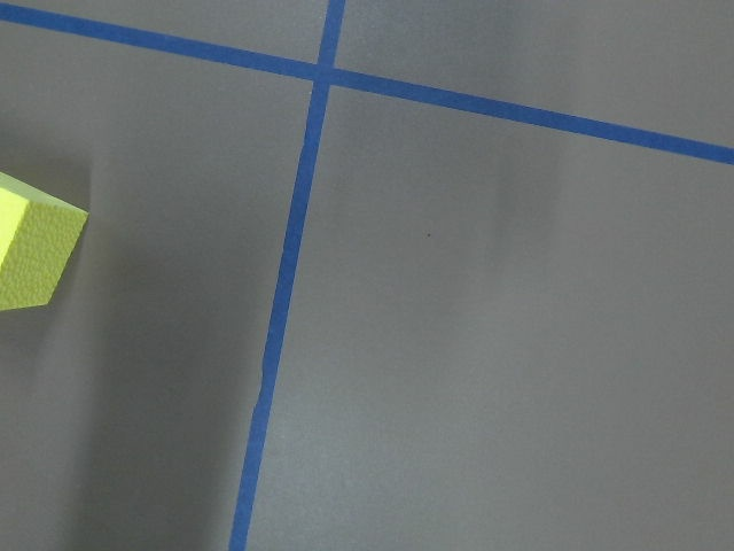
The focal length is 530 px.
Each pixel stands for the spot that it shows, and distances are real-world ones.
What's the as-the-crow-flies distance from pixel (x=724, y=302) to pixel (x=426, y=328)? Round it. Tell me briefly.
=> About 0.19 meters apart.
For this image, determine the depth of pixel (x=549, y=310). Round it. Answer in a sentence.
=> The depth is 0.33 meters.
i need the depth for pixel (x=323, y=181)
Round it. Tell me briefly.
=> Depth: 0.32 meters.
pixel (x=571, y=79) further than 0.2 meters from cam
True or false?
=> True.
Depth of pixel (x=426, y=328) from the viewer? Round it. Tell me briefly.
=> Roughly 0.33 meters.
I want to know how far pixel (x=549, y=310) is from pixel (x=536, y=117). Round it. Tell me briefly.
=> Around 0.12 meters.
